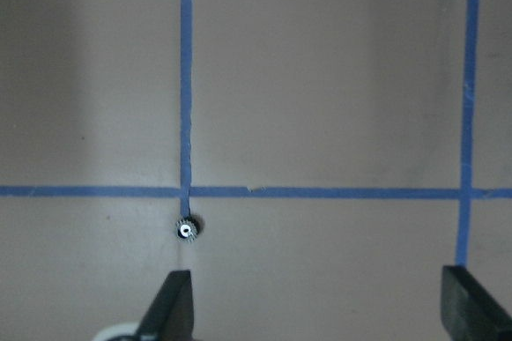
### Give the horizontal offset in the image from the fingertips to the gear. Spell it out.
left: ten centimetres

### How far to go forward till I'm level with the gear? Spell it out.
twenty centimetres

